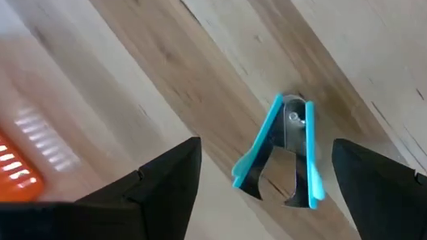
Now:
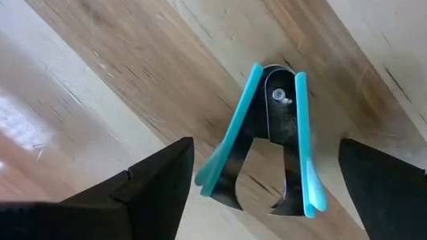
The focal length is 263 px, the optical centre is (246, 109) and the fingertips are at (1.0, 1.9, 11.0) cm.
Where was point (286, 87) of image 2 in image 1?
[299, 111]
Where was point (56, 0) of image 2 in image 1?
[143, 44]
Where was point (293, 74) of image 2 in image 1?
[304, 102]
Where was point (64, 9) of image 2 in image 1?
[147, 50]
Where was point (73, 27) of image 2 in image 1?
[152, 63]
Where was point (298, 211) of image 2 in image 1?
[305, 204]
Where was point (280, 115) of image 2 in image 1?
[294, 131]
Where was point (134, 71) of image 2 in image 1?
[190, 96]
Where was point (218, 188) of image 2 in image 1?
[246, 182]
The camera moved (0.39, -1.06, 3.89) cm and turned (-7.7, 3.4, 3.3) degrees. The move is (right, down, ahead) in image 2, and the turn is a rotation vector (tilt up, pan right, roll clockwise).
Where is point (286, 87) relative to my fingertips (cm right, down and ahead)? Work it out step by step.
In image 1: (299, 111)
Lens distortion: small
Corrected for the turn = (299, 111) rotated by (7.7, -3.4, -3.3) degrees = (282, 73)
Disparity in y = 73 - 87 = -14 px
Pixels from centre = 73 - 109 = -36 px
Depth = (focal length * move down - pixels from centre * move ahead) / disparity = (263 * (-1.06) - (-36) * 3.89) / (-14) = (-278.78 - (-140.04)) / (-14) = -138.74 / (-14) = 9.9 cm
Right of the camera = (x - centre x) * depth / focal length = (286 - 246) * 9.9 / 263 = 1.5 cm
Down from the camera = (y - centre y) * depth / focal length = (87 - 109) * 9.9 / 263 = -0.8 cm
From the fingertips = (right, down, depth) - fingertips = (1.5, -0.8, 9.9) - (1.0, 1.9, 11.0) = (0.5, -2.7, -1.1) cm
Between the fingers? no
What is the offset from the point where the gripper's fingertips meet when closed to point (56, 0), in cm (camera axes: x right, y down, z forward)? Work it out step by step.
In image 1: (143, 44)
Lens distortion: small
Corrected for the turn = (143, 44) rotated by (7.7, -3.4, -3.3) degrees = (115, 10)
Disparity in x = 115 - 56 = 59 px
Pixels from centre = 115 - 246 = -131 px
Depth = (focal length * move right - pixels from centre * move ahead) / disparity = (263 * 0.39 - (-131) * 3.89) / 59 = (102.57 - (-509.59)) / 59 = 612.16 / 59 = 10.4 cm
Right of the camera = (x - centre x) * depth / focal length = (56 - 246) * 10.4 / 263 = -7.5 cm
Down from the camera = (y - centre y) * depth / focal length = (0 - 109) * 10.4 / 263 = -4.3 cm
From the fingertips = (right, down, depth) - fingertips = (-7.5, -4.3, 10.4) - (1.0, 1.9, 11.0) = (-8.5, -6.2, -0.6) cm
Between the fingers? no
